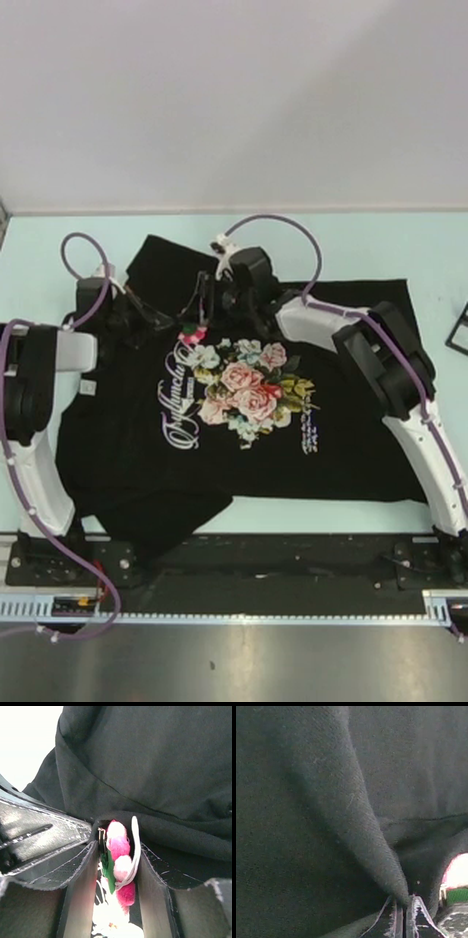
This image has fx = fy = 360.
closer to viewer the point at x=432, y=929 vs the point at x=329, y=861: the point at x=432, y=929
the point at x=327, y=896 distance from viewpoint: 5 in
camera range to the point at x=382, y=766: 6 in
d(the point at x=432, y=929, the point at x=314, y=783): 2 in
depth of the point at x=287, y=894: 5 in
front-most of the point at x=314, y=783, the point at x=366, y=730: the point at x=314, y=783
